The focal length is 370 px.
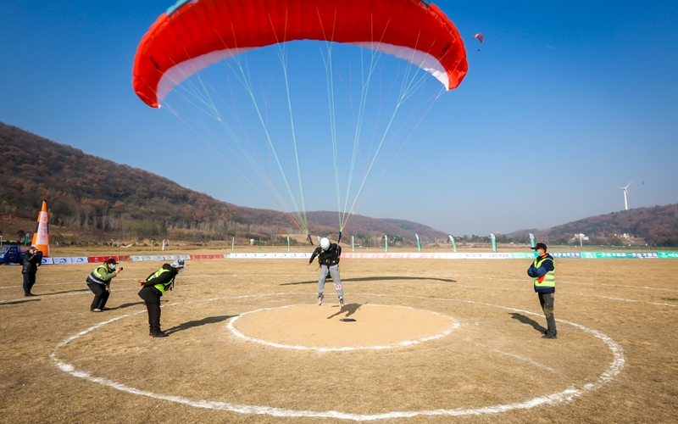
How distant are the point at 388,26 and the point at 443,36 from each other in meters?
2.08

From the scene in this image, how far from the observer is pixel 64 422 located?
4.21 metres

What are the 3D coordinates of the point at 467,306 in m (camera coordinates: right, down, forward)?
(4.16, 3.06, 11.98)

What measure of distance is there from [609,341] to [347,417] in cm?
655

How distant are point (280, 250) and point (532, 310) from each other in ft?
177

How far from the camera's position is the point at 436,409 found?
452 centimetres

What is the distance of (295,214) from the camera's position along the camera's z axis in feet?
49.3

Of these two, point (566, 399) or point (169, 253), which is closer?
point (566, 399)

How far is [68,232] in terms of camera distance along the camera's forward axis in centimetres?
7394

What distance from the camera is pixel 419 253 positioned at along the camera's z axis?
37094 millimetres

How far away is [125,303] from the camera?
13.0m

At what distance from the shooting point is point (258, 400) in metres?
4.79

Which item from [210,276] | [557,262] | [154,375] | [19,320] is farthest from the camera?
[557,262]

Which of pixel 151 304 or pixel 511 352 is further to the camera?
pixel 151 304

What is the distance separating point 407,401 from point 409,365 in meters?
1.46

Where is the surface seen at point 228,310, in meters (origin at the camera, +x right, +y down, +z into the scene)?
(-3.41, 3.04, 11.40)

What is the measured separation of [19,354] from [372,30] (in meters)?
13.6

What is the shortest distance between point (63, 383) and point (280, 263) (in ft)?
93.6

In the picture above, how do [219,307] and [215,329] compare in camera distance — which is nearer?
[215,329]

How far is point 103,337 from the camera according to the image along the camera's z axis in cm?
813

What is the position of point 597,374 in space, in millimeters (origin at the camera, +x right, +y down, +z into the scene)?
(4041, 2533, 5777)

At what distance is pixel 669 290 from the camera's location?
15.2 m

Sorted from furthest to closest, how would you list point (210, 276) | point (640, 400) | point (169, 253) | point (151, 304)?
1. point (169, 253)
2. point (210, 276)
3. point (151, 304)
4. point (640, 400)
